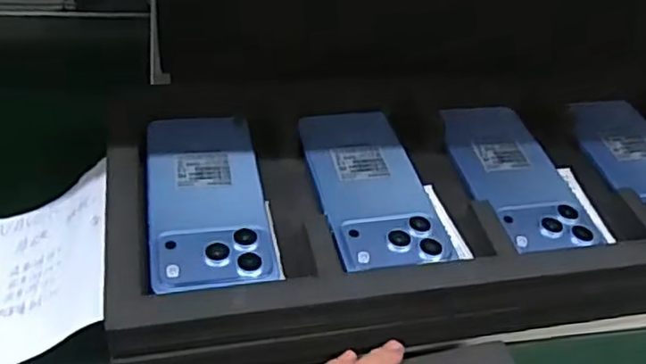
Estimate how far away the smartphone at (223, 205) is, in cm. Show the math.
Opposite edges: (215, 118), (215, 288)
Physical span parallel to the image plane ~ 11.1 cm
Apparent span = 288 - 118 = 170 px
Focal length ~ 650 px
Depth = focal length * physical span / apparent span = 650 * 11.1 / 170 = 42.4 cm
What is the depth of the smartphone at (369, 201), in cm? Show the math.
Opposite edges: (343, 113), (403, 265)
Physical span parallel to the image plane ~ 11.3 cm
Apparent span = sqrt((403 - 343)**2 + (265 - 113)**2) = 163 px
Depth = focal length * physical span / apparent span = 650 * 11.3 / 163 = 45.1 cm
